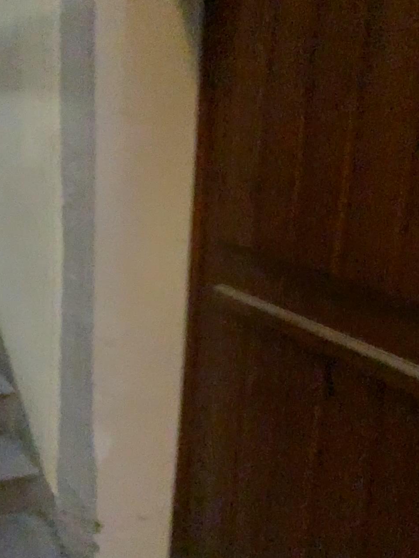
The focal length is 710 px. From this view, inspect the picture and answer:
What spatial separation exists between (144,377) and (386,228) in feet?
2.94

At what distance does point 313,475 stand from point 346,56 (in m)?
0.81

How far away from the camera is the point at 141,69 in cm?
172

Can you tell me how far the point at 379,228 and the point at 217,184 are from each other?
59 centimetres

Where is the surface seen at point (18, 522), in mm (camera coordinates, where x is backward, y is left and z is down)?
(-2258, 616, 786)

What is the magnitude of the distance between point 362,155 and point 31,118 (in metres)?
1.23

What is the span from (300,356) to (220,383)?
349 millimetres

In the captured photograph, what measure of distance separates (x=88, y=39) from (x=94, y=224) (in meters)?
0.45

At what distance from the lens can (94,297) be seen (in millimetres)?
1805

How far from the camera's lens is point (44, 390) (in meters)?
2.26

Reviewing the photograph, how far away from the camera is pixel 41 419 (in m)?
2.31

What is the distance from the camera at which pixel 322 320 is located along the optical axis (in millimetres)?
1386

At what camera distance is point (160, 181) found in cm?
180

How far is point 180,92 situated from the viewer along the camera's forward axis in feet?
5.84

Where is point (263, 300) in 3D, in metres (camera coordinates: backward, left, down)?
(-1.56, -0.12, 0.05)

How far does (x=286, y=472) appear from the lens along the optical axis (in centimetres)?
149

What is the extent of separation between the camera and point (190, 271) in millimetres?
1850

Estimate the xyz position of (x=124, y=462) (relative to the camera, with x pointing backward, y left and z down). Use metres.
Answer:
(-1.92, 0.23, 0.50)
